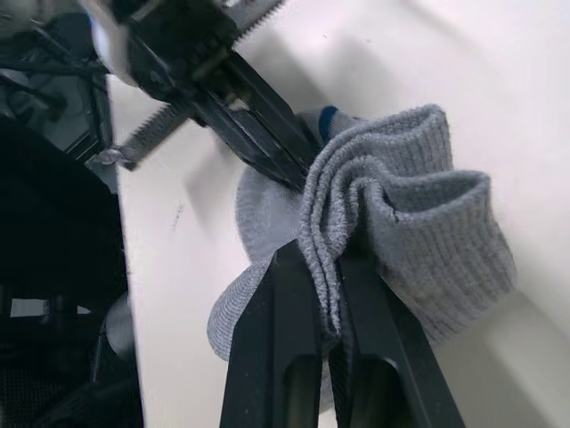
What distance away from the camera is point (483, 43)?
16.5cm

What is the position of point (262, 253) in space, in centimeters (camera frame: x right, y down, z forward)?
(-0.9, 1.6, 15.2)

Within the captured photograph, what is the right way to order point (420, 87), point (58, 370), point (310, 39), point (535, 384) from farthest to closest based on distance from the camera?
1. point (58, 370)
2. point (310, 39)
3. point (420, 87)
4. point (535, 384)

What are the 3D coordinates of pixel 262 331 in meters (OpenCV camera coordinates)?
(-0.004, 0.021, 0.063)

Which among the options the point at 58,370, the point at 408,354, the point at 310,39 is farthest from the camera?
the point at 58,370

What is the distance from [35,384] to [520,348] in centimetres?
48.4

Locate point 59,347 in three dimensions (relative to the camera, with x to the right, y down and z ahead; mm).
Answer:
(-283, 166, 440)

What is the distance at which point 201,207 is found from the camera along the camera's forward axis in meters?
0.206

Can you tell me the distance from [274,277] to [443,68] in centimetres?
15.3

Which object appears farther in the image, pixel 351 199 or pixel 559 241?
pixel 559 241

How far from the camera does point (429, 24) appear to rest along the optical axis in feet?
0.599

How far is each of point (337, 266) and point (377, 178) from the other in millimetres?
20

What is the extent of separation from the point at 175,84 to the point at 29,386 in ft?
1.403

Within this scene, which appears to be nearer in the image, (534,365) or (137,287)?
(534,365)

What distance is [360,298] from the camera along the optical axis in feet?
0.216

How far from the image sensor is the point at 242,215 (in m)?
0.164

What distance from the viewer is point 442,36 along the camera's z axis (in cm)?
17.7

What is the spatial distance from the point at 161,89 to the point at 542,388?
0.595ft

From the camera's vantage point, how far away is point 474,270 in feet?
0.241

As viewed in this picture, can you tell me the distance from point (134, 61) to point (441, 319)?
14.9 centimetres

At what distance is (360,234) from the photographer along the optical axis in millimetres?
78

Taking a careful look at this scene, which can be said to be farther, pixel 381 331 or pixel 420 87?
pixel 420 87

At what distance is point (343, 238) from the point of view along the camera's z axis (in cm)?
7.5
